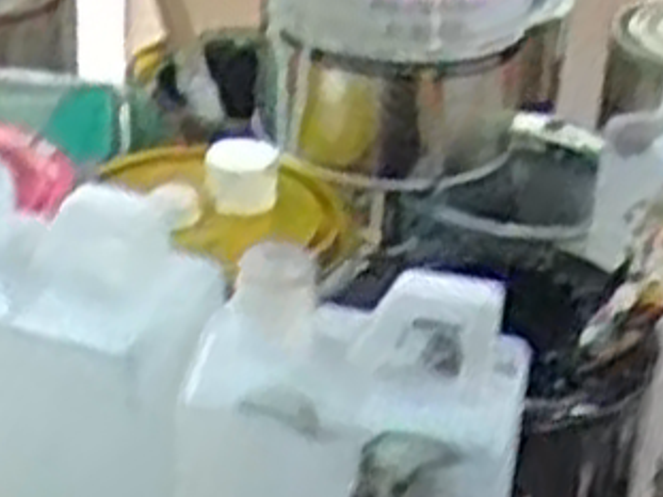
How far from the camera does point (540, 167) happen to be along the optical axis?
706 millimetres

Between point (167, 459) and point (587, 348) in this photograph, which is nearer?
point (167, 459)

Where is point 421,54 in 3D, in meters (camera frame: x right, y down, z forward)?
(0.034, -0.073, 0.596)

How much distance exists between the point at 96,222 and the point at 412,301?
0.338 ft

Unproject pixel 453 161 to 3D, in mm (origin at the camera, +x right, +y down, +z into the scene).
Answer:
(48, -35, 625)

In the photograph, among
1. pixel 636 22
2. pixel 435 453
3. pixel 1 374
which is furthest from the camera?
pixel 636 22

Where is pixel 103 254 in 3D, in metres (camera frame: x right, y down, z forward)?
(-0.068, 0.002, 0.478)

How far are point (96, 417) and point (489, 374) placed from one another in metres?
0.117

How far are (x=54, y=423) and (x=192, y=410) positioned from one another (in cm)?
5.3

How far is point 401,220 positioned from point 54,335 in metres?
0.192

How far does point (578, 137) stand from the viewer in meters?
0.688

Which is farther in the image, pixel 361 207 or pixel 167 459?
pixel 361 207

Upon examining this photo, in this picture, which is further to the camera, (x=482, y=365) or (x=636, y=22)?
(x=636, y=22)

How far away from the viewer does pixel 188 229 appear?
577 millimetres

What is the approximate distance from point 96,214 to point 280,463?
96 mm

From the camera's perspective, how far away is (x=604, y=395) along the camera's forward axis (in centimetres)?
51.6

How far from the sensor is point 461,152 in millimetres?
640

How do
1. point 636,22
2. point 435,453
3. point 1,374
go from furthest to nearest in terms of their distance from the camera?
point 636,22, point 1,374, point 435,453

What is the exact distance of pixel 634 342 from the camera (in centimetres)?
51.8

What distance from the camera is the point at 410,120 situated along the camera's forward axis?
2.000ft

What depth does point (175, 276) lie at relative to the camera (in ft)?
1.560

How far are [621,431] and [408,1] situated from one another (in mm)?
177

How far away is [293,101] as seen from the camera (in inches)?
24.84
